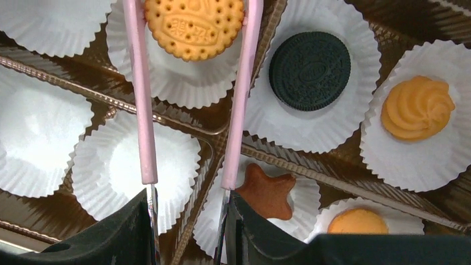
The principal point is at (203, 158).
**Identify the brown star and give its position relative to the camera as x, y, z in cm, using the axes x right, y down, z forward.**
4.2, 2.2, 20.1

**Find the orange swirl in the camera frame (x right, y down, z forward) and report its coordinates in cm.**
13.0, -3.2, 17.2

